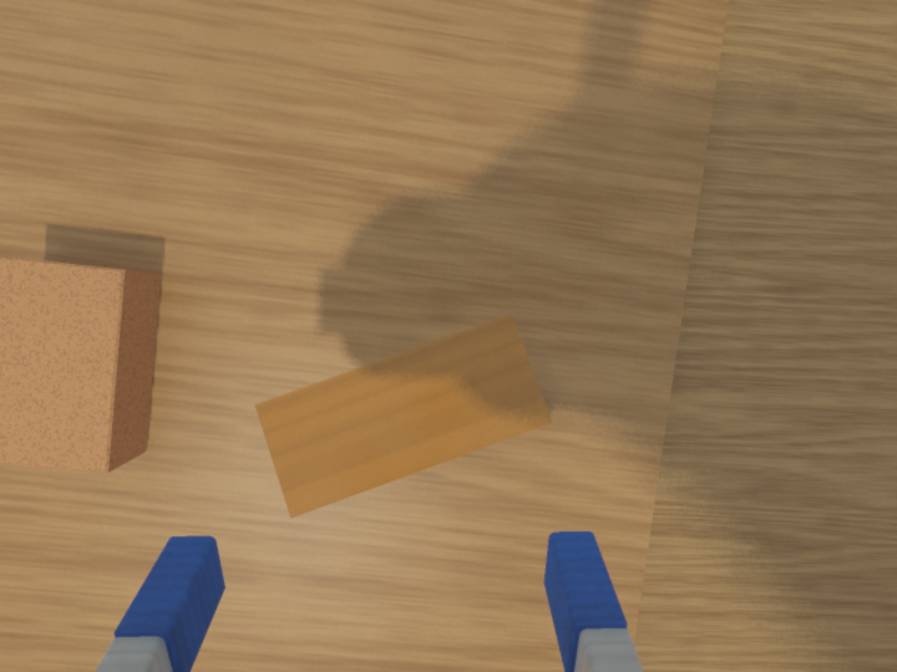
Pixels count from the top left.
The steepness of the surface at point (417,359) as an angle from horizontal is 11 degrees.
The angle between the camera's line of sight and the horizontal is 85 degrees.
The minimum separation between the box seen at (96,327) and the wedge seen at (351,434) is 4.3 centimetres.
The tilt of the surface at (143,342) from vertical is 0 degrees.
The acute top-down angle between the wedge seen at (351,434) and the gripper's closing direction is 19 degrees.
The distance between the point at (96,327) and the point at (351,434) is 10.4 centimetres.
